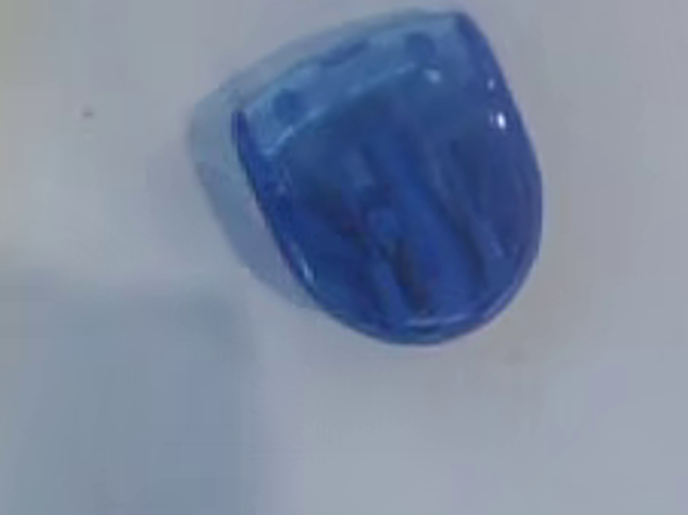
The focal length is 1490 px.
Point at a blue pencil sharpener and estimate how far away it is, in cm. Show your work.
Location: (388, 181)
Edges: (269, 235), (525, 128)
Size in the image = sqrt((525 - 269)**2 + (235 - 128)**2) = 277 px
Actual size ~ 3.6 cm
Distance from the camera = focal length * actual size / size in the image = 1490 * 3.6 / 277 = 19.4 cm
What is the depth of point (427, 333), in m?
0.198
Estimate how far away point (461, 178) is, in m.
0.194
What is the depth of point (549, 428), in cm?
22.1
